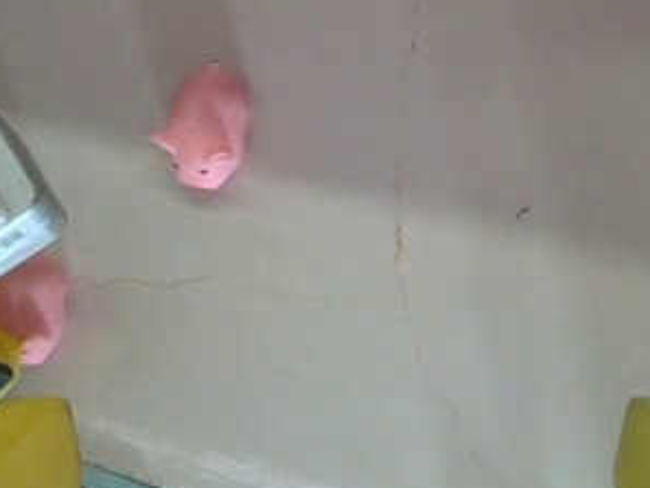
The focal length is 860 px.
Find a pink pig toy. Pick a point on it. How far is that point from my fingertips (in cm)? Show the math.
Where the fingertips would meet: at (349, 443), depth: about 9.4 cm
Pink pig toy: at (202, 136), depth: about 32.6 cm
Forward = object depth - fingertip depth = 32.6 - 9.4 = 23.2 cm
Right of the fingertips: about -5.2 cm
Down from the fingertips: about -3.3 cm
Straight-line distance = sqrt(forward^2 + right^2 + down^2) = sqrt(23.2^2 + (-5.2)^2 + (-3.3)^2) = 24.0 cm
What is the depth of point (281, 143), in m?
0.34
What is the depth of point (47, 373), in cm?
35.6
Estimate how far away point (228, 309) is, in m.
0.34
